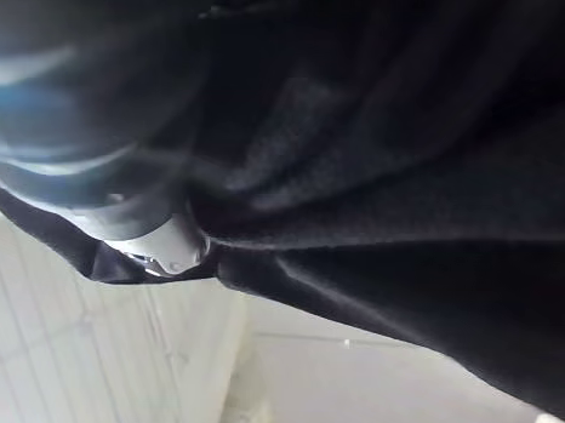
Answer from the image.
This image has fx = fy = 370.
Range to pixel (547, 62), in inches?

Its depth is about 2.6 inches.

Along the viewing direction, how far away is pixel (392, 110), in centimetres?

That's 6.8 centimetres.

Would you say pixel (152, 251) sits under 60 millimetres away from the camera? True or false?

false

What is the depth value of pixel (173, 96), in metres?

It's 0.065 metres away.

